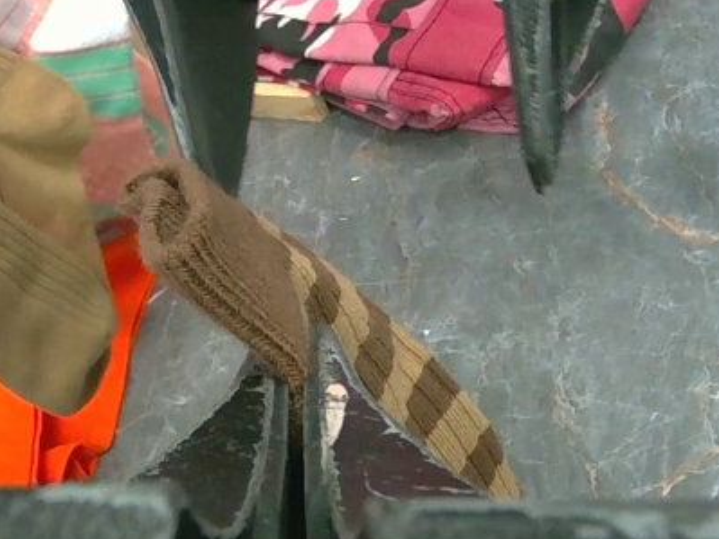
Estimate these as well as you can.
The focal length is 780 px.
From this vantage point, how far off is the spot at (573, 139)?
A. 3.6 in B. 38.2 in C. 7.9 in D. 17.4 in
D. 17.4 in
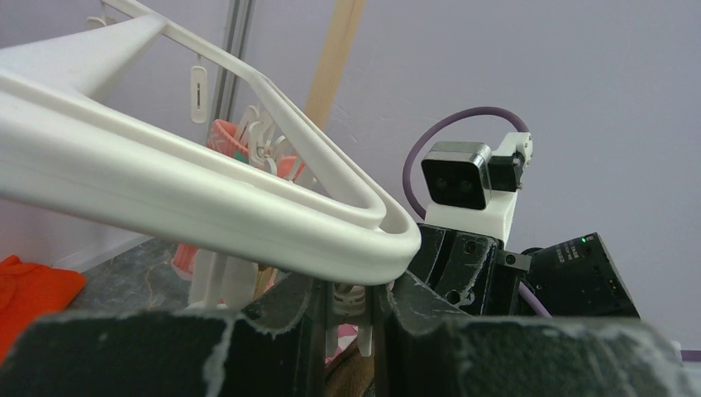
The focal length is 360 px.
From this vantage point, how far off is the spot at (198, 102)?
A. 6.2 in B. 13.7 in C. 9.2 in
B. 13.7 in
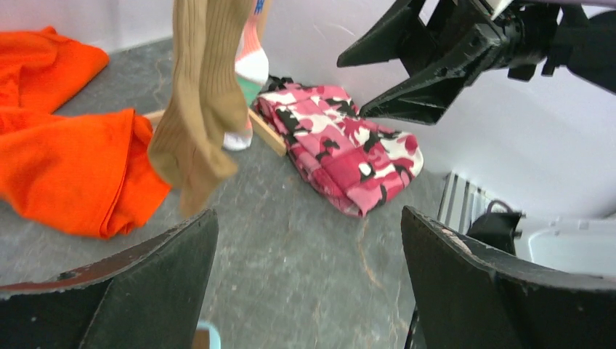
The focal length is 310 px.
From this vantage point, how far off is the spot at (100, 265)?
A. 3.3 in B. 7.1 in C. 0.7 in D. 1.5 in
A. 3.3 in
